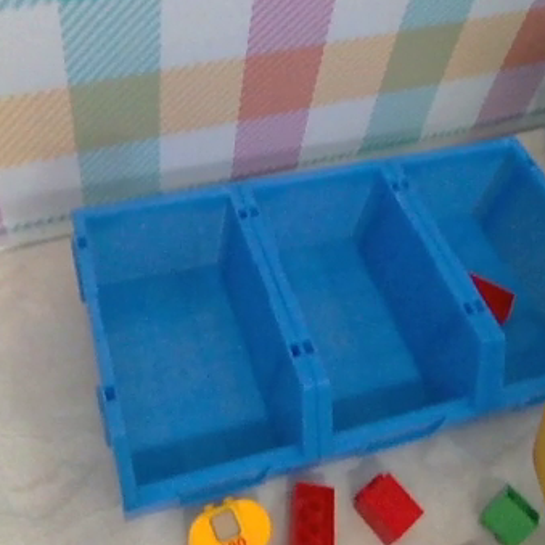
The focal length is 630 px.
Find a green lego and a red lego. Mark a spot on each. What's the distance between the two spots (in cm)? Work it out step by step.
Green lego: pixel (508, 516), depth ≈ 49.8 cm
Red lego: pixel (388, 508), depth ≈ 48.8 cm
Gap across the image ≈ 10.0 cm
Depth gap = 49.8 - 48.8 = 1.0 cm
Distance = sqrt(gap across the image^2 + depth gap^2) = sqrt(10.0^2 + 1.0^2) = 10.0 cm
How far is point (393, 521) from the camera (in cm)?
48.3
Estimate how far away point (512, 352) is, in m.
0.618
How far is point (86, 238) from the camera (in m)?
0.536
